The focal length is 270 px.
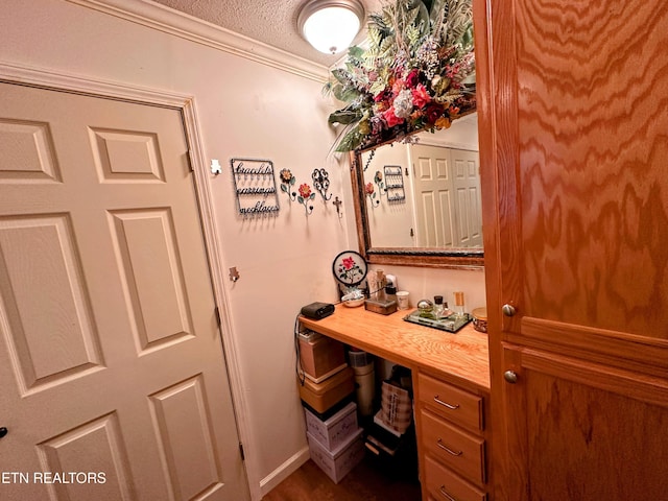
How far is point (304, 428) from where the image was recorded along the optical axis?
1720 millimetres

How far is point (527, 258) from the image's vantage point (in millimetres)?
685

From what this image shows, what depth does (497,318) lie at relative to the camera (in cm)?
77

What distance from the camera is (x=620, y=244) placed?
567 millimetres

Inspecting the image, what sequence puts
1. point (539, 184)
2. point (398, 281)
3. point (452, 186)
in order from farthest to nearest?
1. point (398, 281)
2. point (452, 186)
3. point (539, 184)

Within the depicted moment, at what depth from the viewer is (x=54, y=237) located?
3.16 feet

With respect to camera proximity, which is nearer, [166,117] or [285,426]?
[166,117]

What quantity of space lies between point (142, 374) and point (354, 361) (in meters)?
1.11

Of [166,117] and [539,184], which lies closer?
[539,184]

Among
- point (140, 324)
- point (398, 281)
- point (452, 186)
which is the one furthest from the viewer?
point (398, 281)

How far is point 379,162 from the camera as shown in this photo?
5.48 ft

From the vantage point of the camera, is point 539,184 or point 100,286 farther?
point 100,286

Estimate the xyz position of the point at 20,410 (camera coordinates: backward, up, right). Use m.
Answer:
(-0.92, -0.55, -1.07)

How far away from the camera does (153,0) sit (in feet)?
3.65

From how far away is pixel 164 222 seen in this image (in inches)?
46.9

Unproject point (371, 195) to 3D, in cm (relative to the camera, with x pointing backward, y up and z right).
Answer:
(-176, 36, 24)

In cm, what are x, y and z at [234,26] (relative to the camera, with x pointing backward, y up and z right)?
(-131, 109, -49)

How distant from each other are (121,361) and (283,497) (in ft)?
3.85

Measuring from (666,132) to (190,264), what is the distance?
1.52m

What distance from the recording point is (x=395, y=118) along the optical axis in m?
1.38

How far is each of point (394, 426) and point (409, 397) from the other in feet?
0.62

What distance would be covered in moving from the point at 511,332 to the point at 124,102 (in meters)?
1.61

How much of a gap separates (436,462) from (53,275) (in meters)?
1.62
